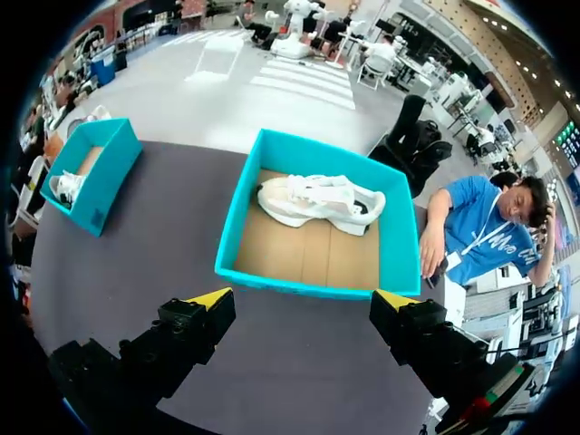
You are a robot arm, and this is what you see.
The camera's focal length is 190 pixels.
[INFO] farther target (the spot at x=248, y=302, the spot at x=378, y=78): spot at x=378, y=78
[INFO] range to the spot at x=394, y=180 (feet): 1.5
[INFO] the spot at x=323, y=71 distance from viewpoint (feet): 8.7
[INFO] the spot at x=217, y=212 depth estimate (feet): 1.4
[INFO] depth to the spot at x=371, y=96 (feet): 8.7
